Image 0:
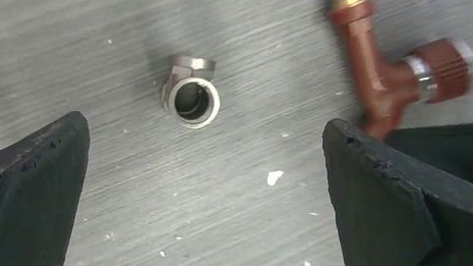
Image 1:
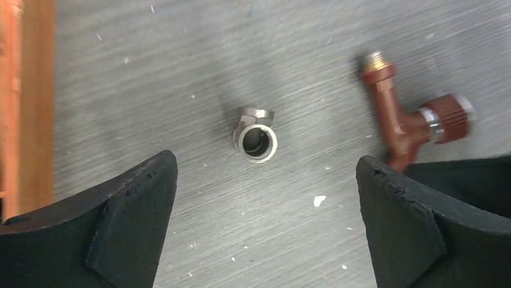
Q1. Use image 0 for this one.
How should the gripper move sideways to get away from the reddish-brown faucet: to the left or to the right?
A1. left

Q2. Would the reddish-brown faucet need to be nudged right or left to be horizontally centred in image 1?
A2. left

